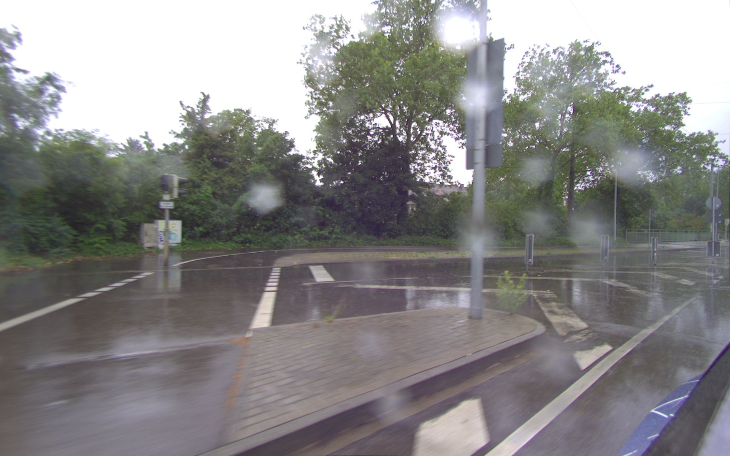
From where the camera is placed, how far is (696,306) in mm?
7298

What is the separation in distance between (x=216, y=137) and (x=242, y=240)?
5.89 meters

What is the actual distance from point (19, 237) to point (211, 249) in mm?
7680

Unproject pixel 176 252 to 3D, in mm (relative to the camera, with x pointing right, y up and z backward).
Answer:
(-8968, -1382, -18448)

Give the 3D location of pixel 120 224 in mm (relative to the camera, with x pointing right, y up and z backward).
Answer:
(-10758, -46, -16924)

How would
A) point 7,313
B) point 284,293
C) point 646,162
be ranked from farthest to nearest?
1. point 646,162
2. point 284,293
3. point 7,313

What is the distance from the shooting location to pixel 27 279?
42.5ft

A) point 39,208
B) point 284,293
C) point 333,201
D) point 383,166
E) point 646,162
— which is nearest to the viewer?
point 39,208

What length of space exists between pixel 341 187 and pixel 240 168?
6.33 m

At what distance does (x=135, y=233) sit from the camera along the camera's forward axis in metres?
17.4

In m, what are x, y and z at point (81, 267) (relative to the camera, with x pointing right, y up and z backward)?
(-10.97, -1.66, -14.89)

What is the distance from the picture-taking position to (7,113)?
11.5 m

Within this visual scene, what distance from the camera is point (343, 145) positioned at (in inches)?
883

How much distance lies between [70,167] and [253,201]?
7829 mm

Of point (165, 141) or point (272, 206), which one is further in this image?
point (165, 141)

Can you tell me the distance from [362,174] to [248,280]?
8.82m

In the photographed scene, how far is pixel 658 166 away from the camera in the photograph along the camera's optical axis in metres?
33.9

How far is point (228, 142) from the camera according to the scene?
73.7 ft

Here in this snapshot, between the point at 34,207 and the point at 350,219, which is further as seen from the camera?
the point at 350,219

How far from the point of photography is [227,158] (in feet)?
73.8

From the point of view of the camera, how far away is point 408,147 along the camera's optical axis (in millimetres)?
22829

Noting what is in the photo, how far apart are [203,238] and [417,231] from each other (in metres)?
13.2
